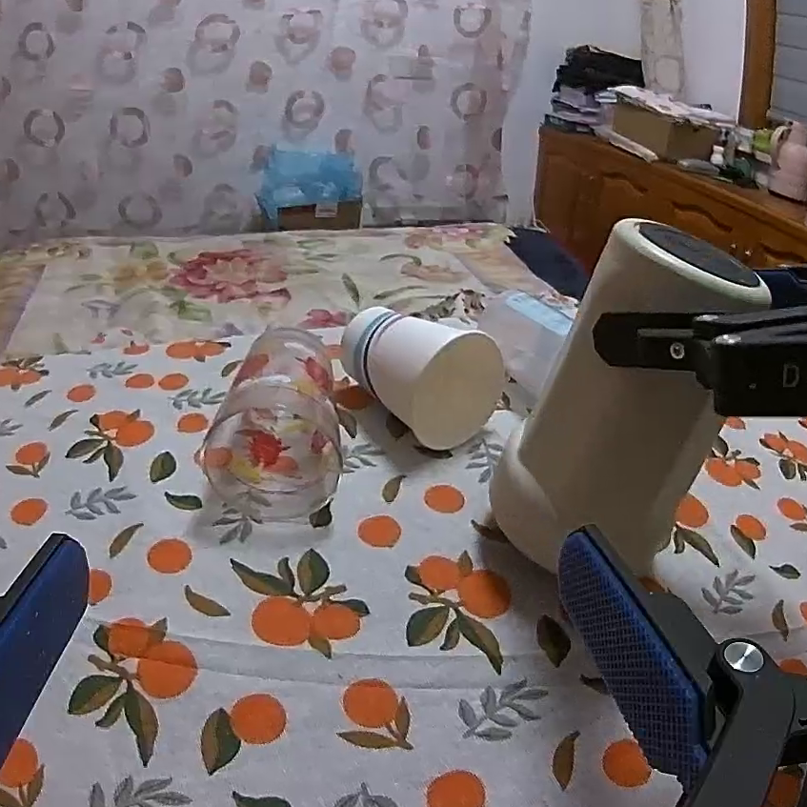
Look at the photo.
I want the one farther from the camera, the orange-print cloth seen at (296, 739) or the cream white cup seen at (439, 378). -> cream white cup
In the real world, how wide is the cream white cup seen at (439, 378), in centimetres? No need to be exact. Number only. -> 6
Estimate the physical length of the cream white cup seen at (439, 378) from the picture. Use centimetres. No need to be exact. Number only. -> 10
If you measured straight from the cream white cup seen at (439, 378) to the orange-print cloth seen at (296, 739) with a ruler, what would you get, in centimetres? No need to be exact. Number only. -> 19
